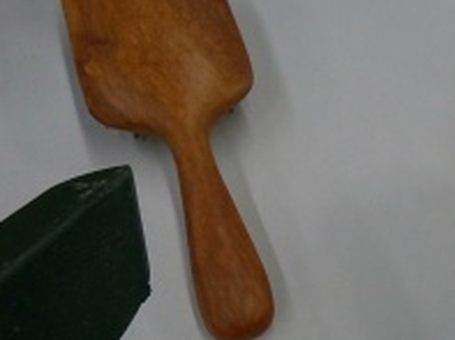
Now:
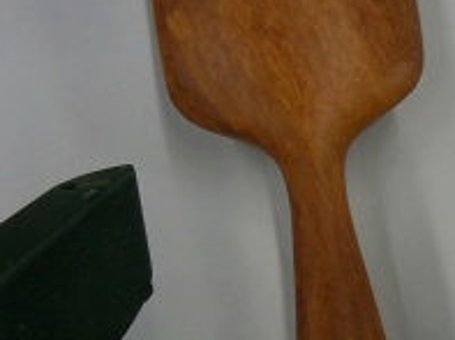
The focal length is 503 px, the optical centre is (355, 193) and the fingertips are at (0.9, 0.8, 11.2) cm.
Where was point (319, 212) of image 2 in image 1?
[194, 160]
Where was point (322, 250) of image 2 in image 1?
[198, 182]
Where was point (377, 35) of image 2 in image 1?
[219, 61]
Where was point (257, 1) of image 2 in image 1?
[142, 49]
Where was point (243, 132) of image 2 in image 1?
[139, 123]
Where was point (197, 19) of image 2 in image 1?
[104, 64]
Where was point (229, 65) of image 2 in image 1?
[127, 86]
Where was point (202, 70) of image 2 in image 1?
[110, 91]
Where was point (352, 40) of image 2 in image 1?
[203, 64]
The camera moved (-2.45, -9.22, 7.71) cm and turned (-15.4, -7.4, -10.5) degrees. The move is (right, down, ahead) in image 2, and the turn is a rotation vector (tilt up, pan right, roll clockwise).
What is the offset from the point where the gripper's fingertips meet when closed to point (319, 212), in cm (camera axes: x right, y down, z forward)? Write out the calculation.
In image 1: (194, 160)
Lens distortion: small
Corrected for the turn = (194, 160) rotated by (15.4, 7.4, 10.5) degrees = (277, -2)
Disparity in y = -2 - 212 = -214 px
Pixels from centre = -2 - 193 = -195 px
Depth = (focal length * move down - pixels from centre * move ahead) / disparity = (503 * (-9.22) - (-195) * 7.71) / (-214) = (-4637.66 - (-1503.45)) / (-214) = -3134.21 / (-214) = 14.6 cm
Right of the camera = (x - centre x) * depth / focal length = (319 - 355) * 14.6 / 503 = -1.0 cm
Down from the camera = (y - centre y) * depth / focal length = (212 - 193) * 14.6 / 503 = 0.6 cm
From the fingertips = (right, down, depth) - fingertips = (-1.0, 0.6, 14.6) - (0.9, 0.8, 11.2) = (-1.9, -0.2, 3.4) cm
Between the fingers? no
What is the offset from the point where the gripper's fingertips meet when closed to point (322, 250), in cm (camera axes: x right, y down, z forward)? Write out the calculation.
In image 1: (198, 182)
Lens distortion: small
Corrected for the turn = (198, 182) rotated by (15.4, 7.4, 10.5) degrees = (278, 22)
Disparity in y = 22 - 250 = -228 px
Pixels from centre = 22 - 193 = -171 px
Depth = (focal length * move down - pixels from centre * move ahead) / disparity = (503 * (-9.22) - (-171) * 7.71) / (-228) = (-4637.66 - (-1318.41)) / (-228) = -3319.25 / (-228) = 14.6 cm
Right of the camera = (x - centre x) * depth / focal length = (322 - 355) * 14.6 / 503 = -1.0 cm
Down from the camera = (y - centre y) * depth / focal length = (250 - 193) * 14.6 / 503 = 1.7 cm
From the fingertips = (right, down, depth) - fingertips = (-1.0, 1.7, 14.6) - (0.9, 0.8, 11.2) = (-1.9, 0.9, 3.4) cm
Between the fingers? no
